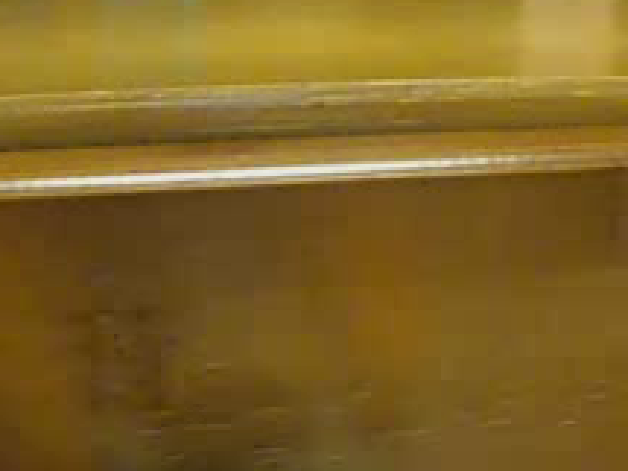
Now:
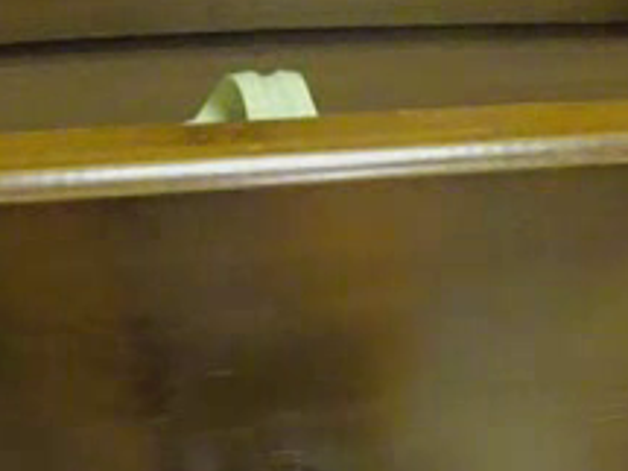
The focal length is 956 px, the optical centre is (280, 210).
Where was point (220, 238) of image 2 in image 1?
moved
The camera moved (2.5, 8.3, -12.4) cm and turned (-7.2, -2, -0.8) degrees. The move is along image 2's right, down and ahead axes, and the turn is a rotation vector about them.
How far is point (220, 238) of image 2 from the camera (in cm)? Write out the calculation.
Match in image 1: it moved, so can't triangulate
Depth ~ 12.1 cm
